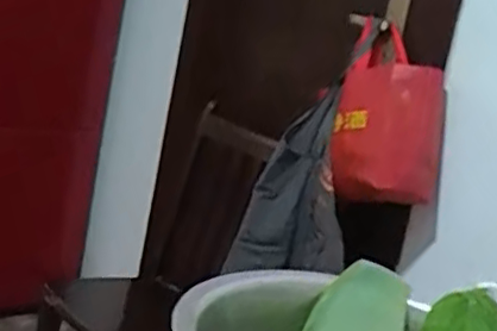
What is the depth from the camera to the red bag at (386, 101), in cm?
150.4
